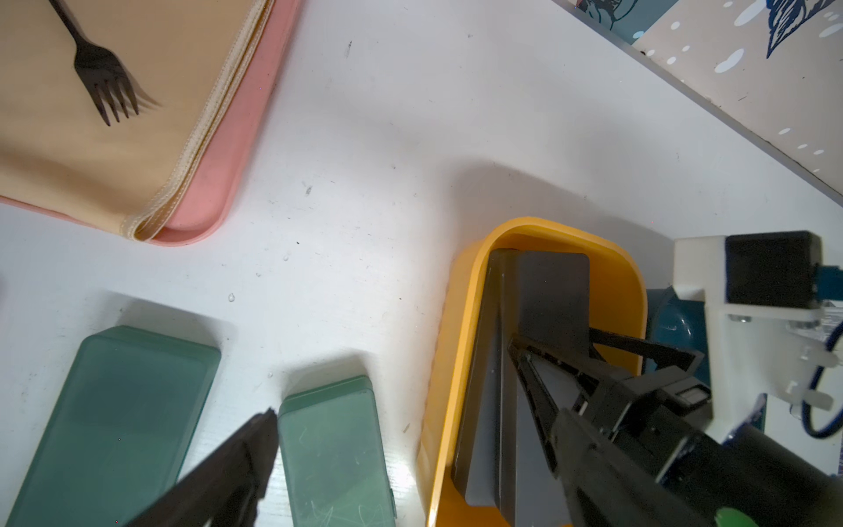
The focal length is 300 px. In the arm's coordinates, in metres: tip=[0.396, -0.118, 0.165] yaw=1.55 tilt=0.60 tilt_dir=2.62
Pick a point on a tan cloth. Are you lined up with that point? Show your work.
Tan cloth: pixel (112, 174)
Spot straight below the gripper: (357, 334)
Gap right in the picture: about -0.158 m
Gap up in the picture: about 0.106 m
Picture right, in the arm's axes = (cos(yaw), sin(yaw)) = (cos(1.55), sin(1.55)) = (0.021, 1.000)
Picture up, in the arm's axes = (-sin(yaw), cos(yaw)) = (-1.000, 0.021)
Move = gap right * picture right + gap up * picture up = -0.158 * (0.021, 1.000) + 0.106 * (-1.000, 0.021) = (-0.109, -0.156) m
New position = tip + move = (0.396, -0.118) + (-0.109, -0.156) = (0.287, -0.274) m
Distance to move = sqrt((-0.109)^2 + (-0.156)^2) = 0.190 m
Lined up (within 0.02 m)? 0.190 >= 0.02, so no
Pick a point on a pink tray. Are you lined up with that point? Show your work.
Pink tray: pixel (200, 213)
Spot straight below the gripper: (357, 334)
Gap right in the picture: about -0.111 m
Gap up in the picture: about 0.086 m
Picture right, in the arm's axes = (cos(yaw), sin(yaw)) = (cos(1.55), sin(1.55)) = (0.021, 1.000)
Picture up, in the arm's axes = (-sin(yaw), cos(yaw)) = (-1.000, 0.021)
Move = gap right * picture right + gap up * picture up = -0.111 * (0.021, 1.000) + 0.086 * (-1.000, 0.021) = (-0.088, -0.109) m
New position = tip + move = (0.396, -0.118) + (-0.088, -0.109) = (0.308, -0.227) m
Distance to move = sqrt((-0.088)^2 + (-0.109)^2) = 0.140 m
Lined up (within 0.02 m)? 0.140 >= 0.02, so no
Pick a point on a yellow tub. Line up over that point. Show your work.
Yellow tub: pixel (619, 295)
Spot straight below the gripper: (357, 334)
Gap right in the picture: about 0.190 m
Gap up in the picture: about 0.030 m
Picture right, in the arm's axes = (cos(yaw), sin(yaw)) = (cos(1.55), sin(1.55)) = (0.021, 1.000)
Picture up, in the arm's axes = (-sin(yaw), cos(yaw)) = (-1.000, 0.021)
Move = gap right * picture right + gap up * picture up = 0.190 * (0.021, 1.000) + 0.030 * (-1.000, 0.021) = (-0.026, 0.191) m
New position = tip + move = (0.396, -0.118) + (-0.026, 0.191) = (0.370, 0.073) m
Distance to move = sqrt((-0.026)^2 + 0.191^2) = 0.193 m
Lined up before the move (within 0.02 m)? 0.193 >= 0.02, so no
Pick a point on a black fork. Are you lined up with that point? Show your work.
Black fork: pixel (101, 72)
Spot straight below the gripper: (357, 334)
Gap right in the picture: about -0.166 m
Gap up in the picture: about 0.168 m
Picture right, in the arm's axes = (cos(yaw), sin(yaw)) = (cos(1.55), sin(1.55)) = (0.021, 1.000)
Picture up, in the arm's axes = (-sin(yaw), cos(yaw)) = (-1.000, 0.021)
Move = gap right * picture right + gap up * picture up = -0.166 * (0.021, 1.000) + 0.168 * (-1.000, 0.021) = (-0.171, -0.162) m
New position = tip + move = (0.396, -0.118) + (-0.171, -0.162) = (0.225, -0.280) m
Distance to move = sqrt((-0.171)^2 + (-0.162)^2) = 0.236 m
Lined up (within 0.02 m)? 0.236 >= 0.02, so no
